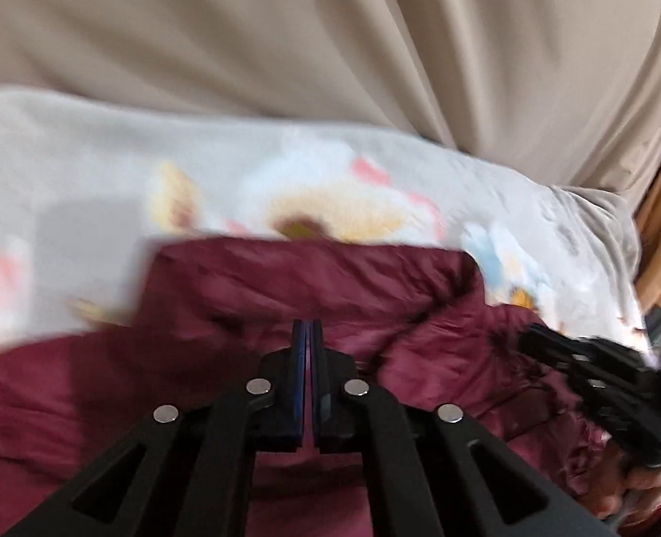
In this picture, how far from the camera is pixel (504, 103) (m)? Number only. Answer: 0.269
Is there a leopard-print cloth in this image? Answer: Nope.
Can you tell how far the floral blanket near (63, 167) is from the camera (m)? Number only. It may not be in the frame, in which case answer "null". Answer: 0.138
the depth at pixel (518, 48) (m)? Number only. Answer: 0.196
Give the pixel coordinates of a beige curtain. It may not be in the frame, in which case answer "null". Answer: (307, 30)
